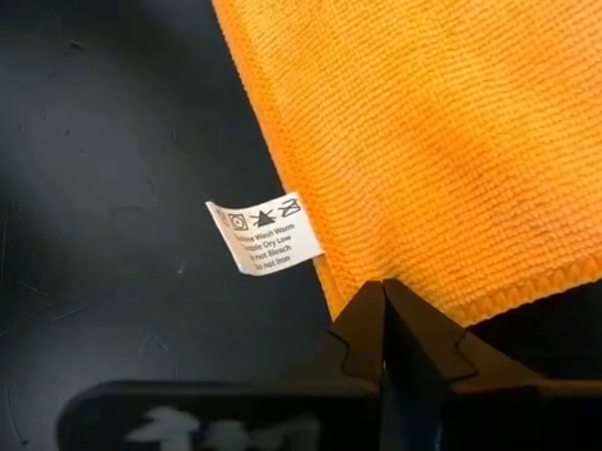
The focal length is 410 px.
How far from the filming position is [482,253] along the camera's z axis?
96mm

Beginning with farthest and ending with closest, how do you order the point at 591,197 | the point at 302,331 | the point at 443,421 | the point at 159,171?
the point at 159,171 → the point at 302,331 → the point at 591,197 → the point at 443,421

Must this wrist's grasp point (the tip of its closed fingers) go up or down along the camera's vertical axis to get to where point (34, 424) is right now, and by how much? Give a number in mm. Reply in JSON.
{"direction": "down", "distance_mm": 59}

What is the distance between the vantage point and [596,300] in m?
0.087

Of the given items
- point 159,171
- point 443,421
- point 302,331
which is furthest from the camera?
point 159,171

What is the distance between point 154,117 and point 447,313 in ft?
0.384

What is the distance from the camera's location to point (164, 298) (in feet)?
0.468

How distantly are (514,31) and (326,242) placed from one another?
0.074 metres

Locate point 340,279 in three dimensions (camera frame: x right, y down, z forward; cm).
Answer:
(1.1, 1.5, 11.3)

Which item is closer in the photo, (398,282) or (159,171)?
(398,282)

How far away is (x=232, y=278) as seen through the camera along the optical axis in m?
0.130

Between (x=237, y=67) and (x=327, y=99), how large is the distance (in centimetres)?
3.4

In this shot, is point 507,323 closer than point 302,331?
Yes

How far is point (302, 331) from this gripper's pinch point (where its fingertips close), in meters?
0.026

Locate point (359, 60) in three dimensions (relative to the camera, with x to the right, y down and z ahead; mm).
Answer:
(17, -46, 113)

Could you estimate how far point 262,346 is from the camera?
0.124 meters

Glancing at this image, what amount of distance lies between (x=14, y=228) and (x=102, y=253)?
0.173 ft

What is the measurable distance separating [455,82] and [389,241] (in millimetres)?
45

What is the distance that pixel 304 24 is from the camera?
122 millimetres

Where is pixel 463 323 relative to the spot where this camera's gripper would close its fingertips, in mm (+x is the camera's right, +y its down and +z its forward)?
(18, 5, -11)

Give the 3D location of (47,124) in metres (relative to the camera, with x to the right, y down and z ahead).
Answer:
(-0.102, -0.041, 0.173)

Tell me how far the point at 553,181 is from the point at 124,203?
13.7 centimetres

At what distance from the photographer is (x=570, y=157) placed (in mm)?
89

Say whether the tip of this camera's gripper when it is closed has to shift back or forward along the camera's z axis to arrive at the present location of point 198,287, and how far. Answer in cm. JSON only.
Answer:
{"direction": "forward", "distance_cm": 2.9}

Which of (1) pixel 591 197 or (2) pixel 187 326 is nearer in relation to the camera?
(1) pixel 591 197

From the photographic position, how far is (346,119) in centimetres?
11.4

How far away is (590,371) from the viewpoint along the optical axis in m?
0.087
